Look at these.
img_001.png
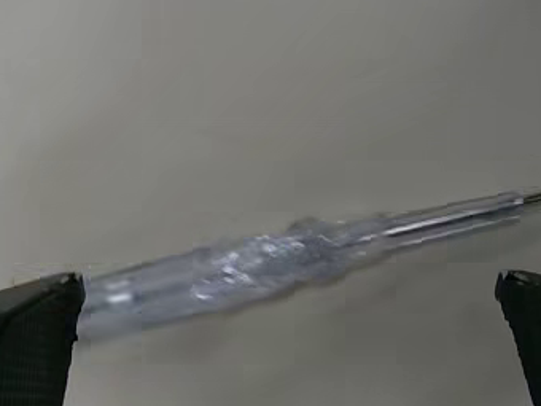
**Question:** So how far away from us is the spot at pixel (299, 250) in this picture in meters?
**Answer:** 0.137m

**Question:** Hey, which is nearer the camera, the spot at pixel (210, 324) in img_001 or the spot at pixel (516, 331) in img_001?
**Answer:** The spot at pixel (516, 331) in img_001

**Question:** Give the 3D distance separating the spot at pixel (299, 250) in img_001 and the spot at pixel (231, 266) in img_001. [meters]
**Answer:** 0.016m

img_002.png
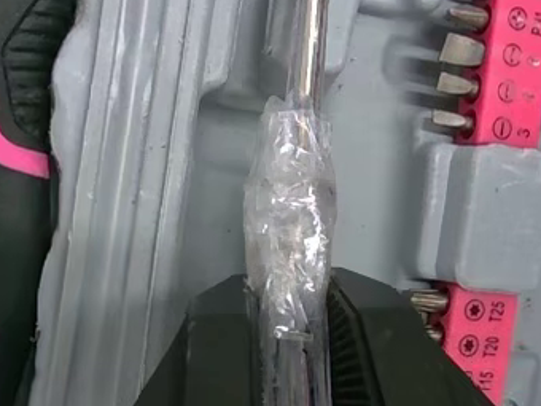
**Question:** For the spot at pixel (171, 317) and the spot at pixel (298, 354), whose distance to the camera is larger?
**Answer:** The spot at pixel (171, 317)

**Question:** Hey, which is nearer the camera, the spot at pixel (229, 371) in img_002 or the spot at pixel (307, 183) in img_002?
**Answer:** The spot at pixel (229, 371) in img_002

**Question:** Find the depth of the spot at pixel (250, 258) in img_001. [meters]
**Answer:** 0.139m

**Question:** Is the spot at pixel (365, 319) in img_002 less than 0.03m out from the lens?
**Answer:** No

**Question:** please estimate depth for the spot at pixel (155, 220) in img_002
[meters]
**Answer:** 0.117m

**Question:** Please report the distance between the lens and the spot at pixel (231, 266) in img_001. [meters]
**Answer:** 0.140m

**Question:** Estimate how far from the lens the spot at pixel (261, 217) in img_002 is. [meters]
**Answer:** 0.099m

